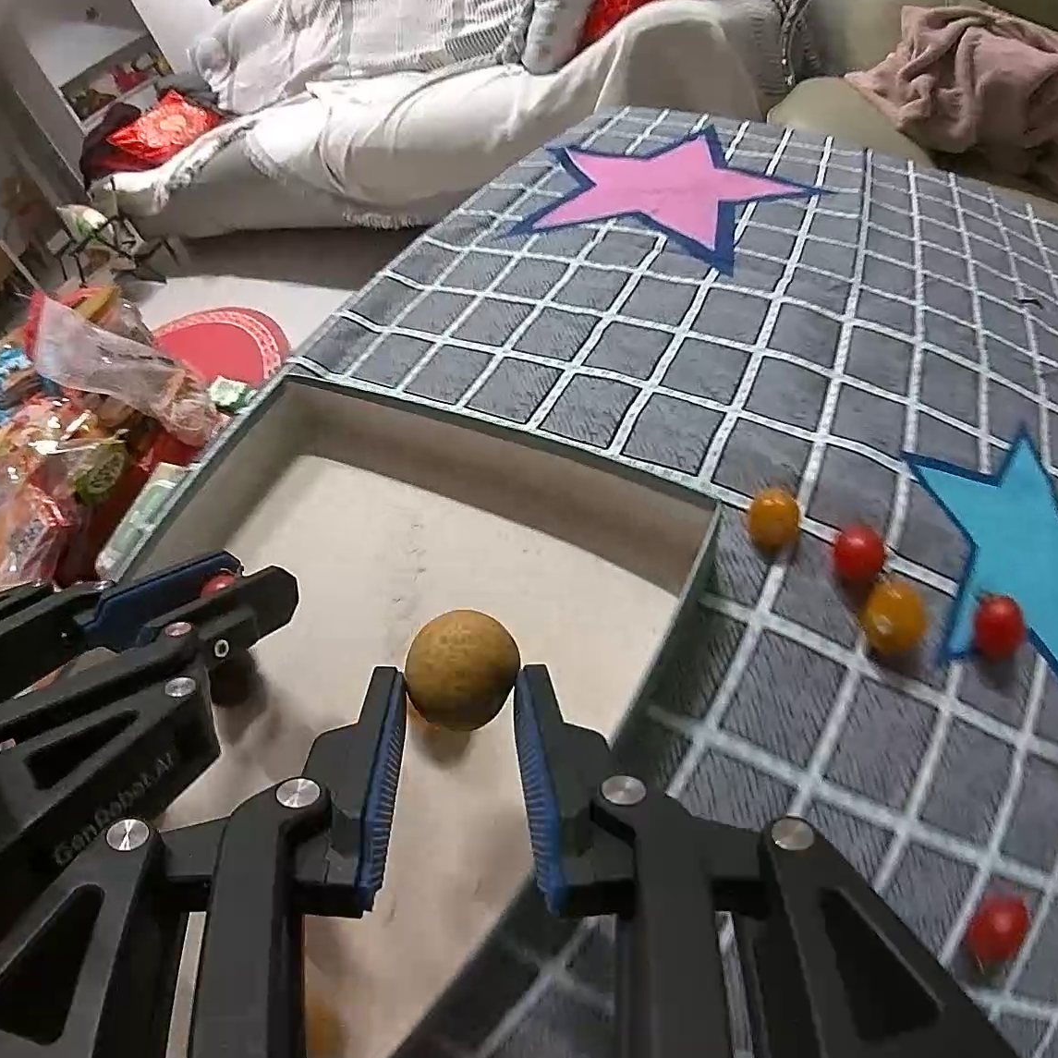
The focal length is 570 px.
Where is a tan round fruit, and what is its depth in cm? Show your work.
Pixel: (462, 663)
Edges: (432, 723), (486, 615)
Apparent size = sqrt((486 - 432)**2 + (723 - 615)**2) = 121 px
True size ~ 2.7 cm
Distance = focal length * true size / apparent size = 570 * 2.7 / 121 = 12.7 cm
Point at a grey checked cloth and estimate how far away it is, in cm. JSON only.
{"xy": [898, 310], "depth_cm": 21.1}
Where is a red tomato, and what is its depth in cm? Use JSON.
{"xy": [857, 547], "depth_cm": 15.4}
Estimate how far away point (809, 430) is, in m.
0.196
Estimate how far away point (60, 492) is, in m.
0.517
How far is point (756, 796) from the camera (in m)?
0.140
